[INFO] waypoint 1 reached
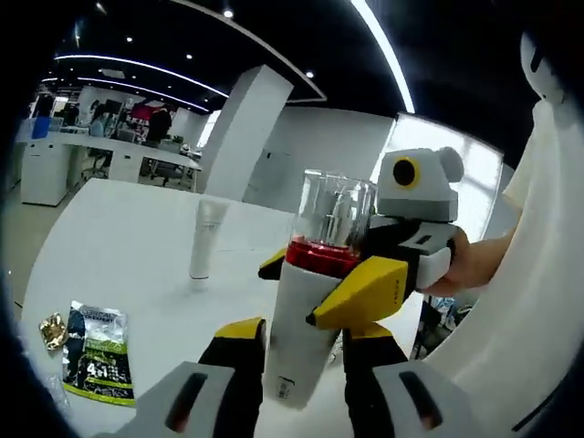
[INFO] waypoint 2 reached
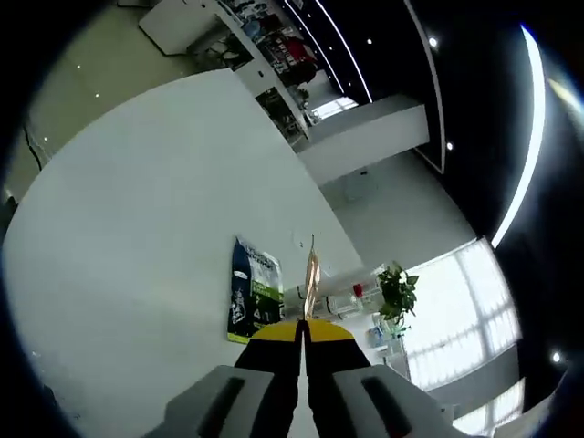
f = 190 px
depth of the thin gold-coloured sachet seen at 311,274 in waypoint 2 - 0.14 meters
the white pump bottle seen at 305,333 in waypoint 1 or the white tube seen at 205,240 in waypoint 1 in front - the white pump bottle
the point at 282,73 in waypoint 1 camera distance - 2.31 meters
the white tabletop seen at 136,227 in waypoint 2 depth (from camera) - 0.14 meters
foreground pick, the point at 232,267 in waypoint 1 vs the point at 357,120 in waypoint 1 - the point at 232,267 in waypoint 1
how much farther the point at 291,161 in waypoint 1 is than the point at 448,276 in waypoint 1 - 3.10 meters
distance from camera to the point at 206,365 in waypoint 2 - 0.15 meters
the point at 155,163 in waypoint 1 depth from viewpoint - 2.32 meters
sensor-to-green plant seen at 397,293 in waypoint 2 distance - 0.98 meters
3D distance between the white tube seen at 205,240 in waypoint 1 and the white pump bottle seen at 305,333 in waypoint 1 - 0.29 meters
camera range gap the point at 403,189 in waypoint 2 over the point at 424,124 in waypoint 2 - 0.81 meters
